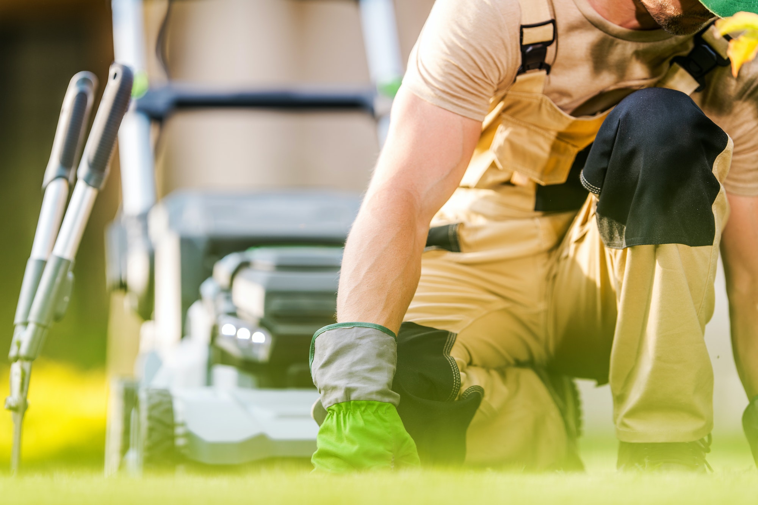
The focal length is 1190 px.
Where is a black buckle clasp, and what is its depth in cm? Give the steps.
Pixel: (535, 50)
Opposite edges: (528, 71), (544, 21)
Span in pixels = sqrt((544 - 528)^2 + (71 - 21)^2) = 52 px
Physical span: about 6.8 cm
Distance = focal length * physical span / span in pixels = 1190 * 6.8 / 52 = 155.6 cm
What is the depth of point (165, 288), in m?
2.125
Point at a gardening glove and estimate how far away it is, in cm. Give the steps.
Pixel: (358, 399)
Opposite edges: (346, 324), (367, 468)
Span in pixels = sqrt((367 - 346)^2 + (468 - 324)^2) = 146 px
Physical span: about 16.6 cm
Distance = focal length * physical span / span in pixels = 1190 * 16.6 / 146 = 135.3 cm
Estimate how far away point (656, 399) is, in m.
1.468
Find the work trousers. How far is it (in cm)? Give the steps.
Pixel: (573, 298)
Opposite edges: (422, 462), (725, 134)
Span in pixels = sqrt((725 - 422)^2 + (462 - 134)^2) = 447 px
Physical span: about 58.5 cm
Distance = focal length * physical span / span in pixels = 1190 * 58.5 / 447 = 155.7 cm
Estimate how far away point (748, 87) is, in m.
1.645
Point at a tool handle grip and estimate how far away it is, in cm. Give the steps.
Pixel: (105, 127)
Opposite edges: (88, 184), (123, 66)
Span in pixels = sqrt((123 - 88)^2 + (184 - 66)^2) = 123 px
Physical span: about 17.7 cm
Distance = focal length * physical span / span in pixels = 1190 * 17.7 / 123 = 171.2 cm
